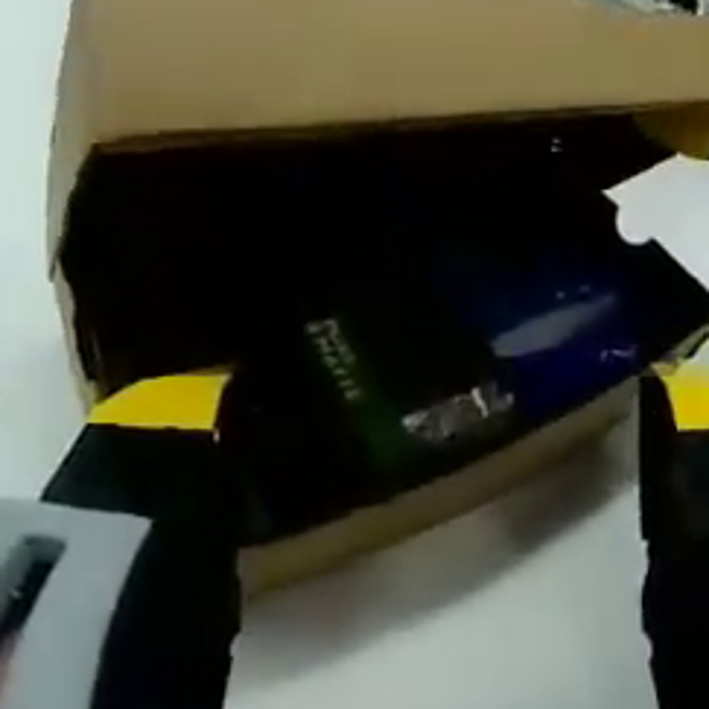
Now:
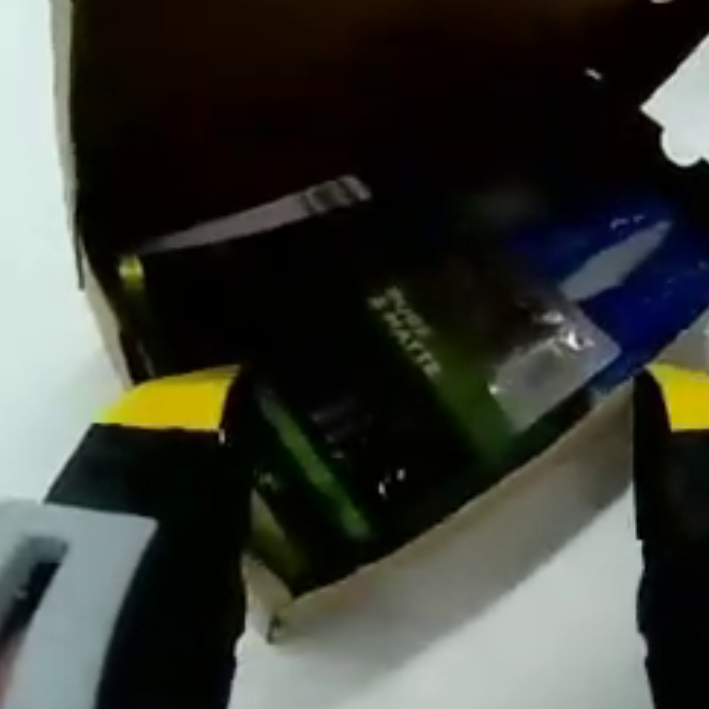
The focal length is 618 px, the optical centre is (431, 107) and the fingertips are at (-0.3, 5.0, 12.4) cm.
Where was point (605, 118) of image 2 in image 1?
[566, 193]
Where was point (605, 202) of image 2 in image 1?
[554, 270]
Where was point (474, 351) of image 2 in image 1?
[397, 385]
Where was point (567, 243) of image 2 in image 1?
[507, 304]
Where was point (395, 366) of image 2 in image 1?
[320, 386]
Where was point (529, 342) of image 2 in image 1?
[452, 387]
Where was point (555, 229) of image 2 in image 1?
[498, 289]
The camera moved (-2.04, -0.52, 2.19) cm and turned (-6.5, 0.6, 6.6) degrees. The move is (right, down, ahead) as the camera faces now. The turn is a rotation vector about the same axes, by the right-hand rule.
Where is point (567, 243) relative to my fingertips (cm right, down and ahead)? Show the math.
Same point in image 1: (507, 304)
Lens distortion: small
Without the rotation = (507, 304) rotated by (6.5, -0.6, -6.6) degrees = (516, 220)
Parallax in x = 516 - 567 = -51 px
Pixels from centre = 516 - 431 = 85 px
Depth = (focal length * move right - pixels from centre * move ahead) / parallax = (618 * (-2.04) - 85 * 2.19) / (-51) = (-1260.72 - 186.15) / (-51) = -1446.87 / (-51) = 28.4 cm
Right of the camera: about 6.5 cm
Down from the camera: about 6.5 cm
From the fingertips = (right, down, depth) - fingertips = (6.5, 6.5, 28.4) - (-0.3, 5.0, 12.4) = (6.8, 1.5, 16.0) cm
Would the fingertips close on that exact spot? no
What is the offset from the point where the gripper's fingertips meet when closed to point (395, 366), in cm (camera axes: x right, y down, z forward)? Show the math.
Same point in image 1: (320, 386)
Lens distortion: too large to triangulate
Estimated depth: about 19.7 cm
Right of the camera: about -1.2 cm
Down from the camera: about 8.8 cm
From the fingertips = (right, down, depth) - fingertips = (-1.2, 8.8, 19.7) - (-0.3, 5.0, 12.4) = (-0.9, 3.8, 7.3) cm
Would the fingertips close on that exact spot? no
